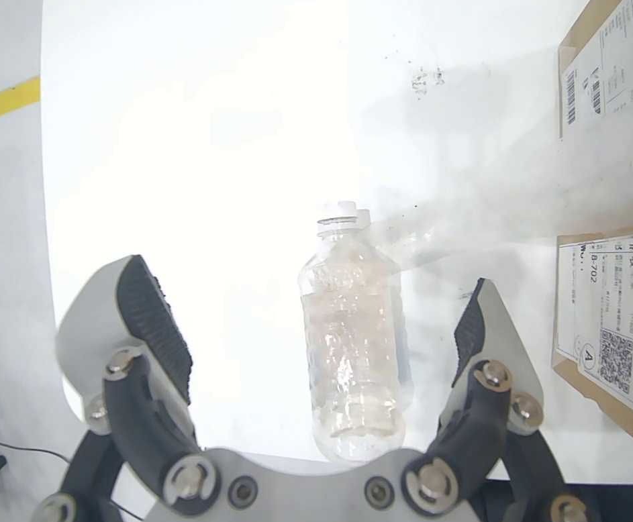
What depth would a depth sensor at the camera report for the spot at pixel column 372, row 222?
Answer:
approximately 0.259 meters
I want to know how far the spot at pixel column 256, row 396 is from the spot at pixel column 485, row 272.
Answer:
approximately 0.223 meters
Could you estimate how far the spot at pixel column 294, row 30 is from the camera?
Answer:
approximately 0.267 meters
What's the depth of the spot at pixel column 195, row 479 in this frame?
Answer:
approximately 0.055 meters
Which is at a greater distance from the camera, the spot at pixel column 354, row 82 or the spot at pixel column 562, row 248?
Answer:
the spot at pixel column 354, row 82
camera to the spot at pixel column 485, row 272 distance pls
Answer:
approximately 0.240 meters
